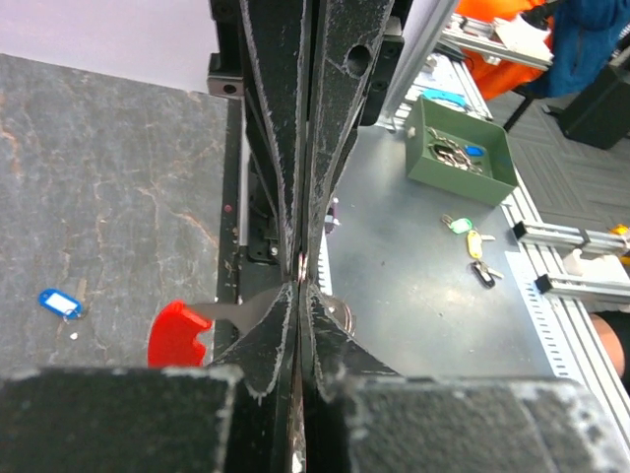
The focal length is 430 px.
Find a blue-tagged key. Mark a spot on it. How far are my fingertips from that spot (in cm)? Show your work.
Where the fingertips would meet: pixel (299, 290), depth ≈ 14.9 cm
Blue-tagged key: pixel (55, 300), depth ≈ 47.0 cm
Ahead = object depth - fingertip depth = 47.0 - 14.9 = 32.1 cm
Right of the fingertips ≈ -27.5 cm
Down from the fingertips ≈ 5.1 cm
Distance = √(ahead² + right² + down²) = √(32.1² + (-27.5)² + 5.1²) = 42.6 cm
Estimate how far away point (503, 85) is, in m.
1.373
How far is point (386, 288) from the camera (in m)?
0.618
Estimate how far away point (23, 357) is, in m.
0.431
